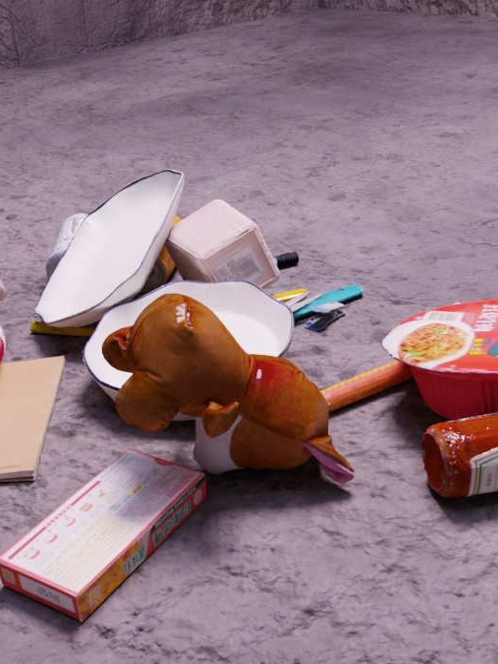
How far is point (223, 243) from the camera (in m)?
0.950
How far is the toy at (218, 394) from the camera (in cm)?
69.6
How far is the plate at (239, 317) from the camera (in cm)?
85.8
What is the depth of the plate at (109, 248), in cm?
100.9
